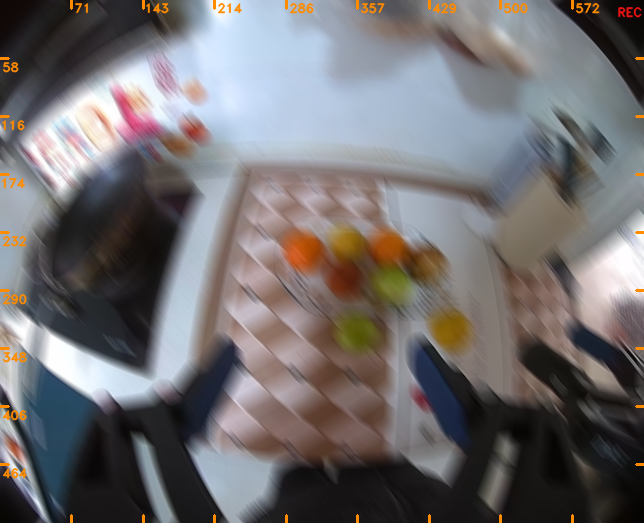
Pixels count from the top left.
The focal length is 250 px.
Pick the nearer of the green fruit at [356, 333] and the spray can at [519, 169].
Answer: green fruit
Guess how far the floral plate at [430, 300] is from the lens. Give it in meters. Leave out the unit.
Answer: 0.377
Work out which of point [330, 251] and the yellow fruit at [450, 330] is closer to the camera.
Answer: yellow fruit at [450, 330]
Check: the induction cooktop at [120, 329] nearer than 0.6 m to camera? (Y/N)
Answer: Y
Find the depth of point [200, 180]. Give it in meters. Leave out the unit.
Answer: 0.501
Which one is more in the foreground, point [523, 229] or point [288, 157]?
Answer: point [523, 229]
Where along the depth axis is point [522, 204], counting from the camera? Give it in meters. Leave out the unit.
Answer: 0.356
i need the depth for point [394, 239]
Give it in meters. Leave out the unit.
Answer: 0.381
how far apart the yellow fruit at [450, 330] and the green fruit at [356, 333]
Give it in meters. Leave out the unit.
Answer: 0.145
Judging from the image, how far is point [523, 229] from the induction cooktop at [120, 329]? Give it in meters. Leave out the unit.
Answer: 0.808
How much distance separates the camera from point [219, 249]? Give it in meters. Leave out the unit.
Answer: 0.425
